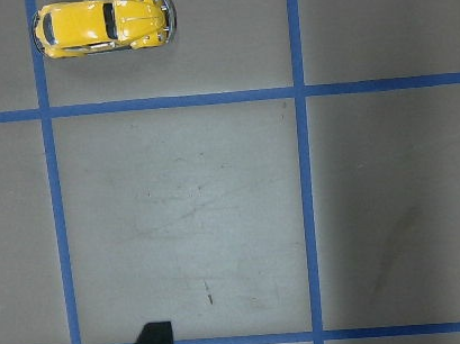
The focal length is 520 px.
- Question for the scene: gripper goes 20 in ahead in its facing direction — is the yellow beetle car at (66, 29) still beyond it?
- no
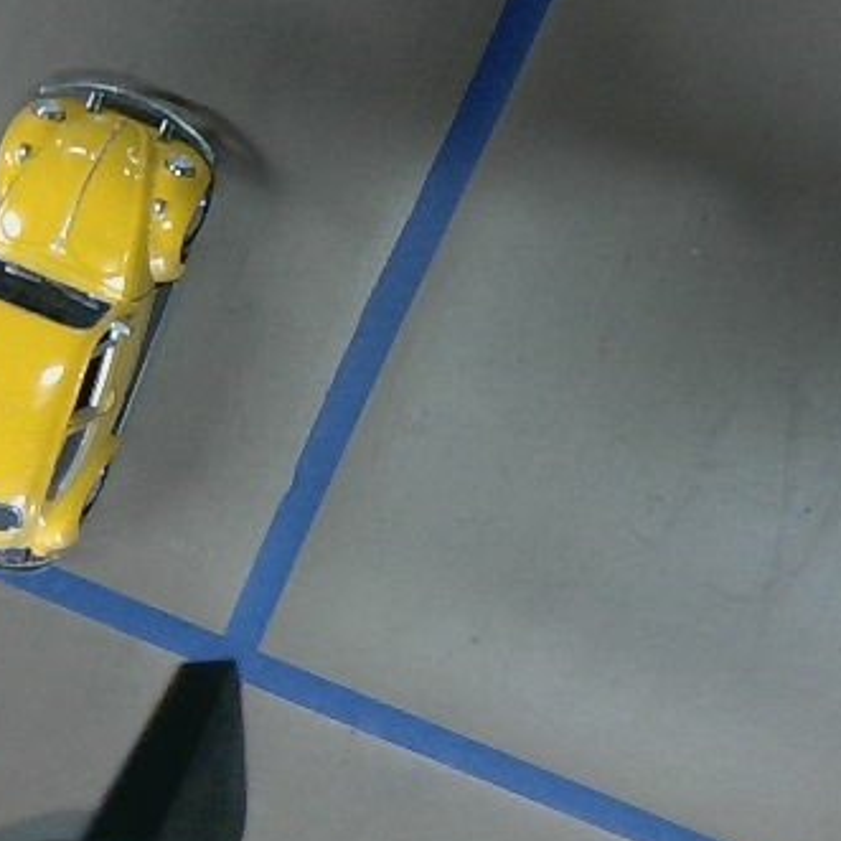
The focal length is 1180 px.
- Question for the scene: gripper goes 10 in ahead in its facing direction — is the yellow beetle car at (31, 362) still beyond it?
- no
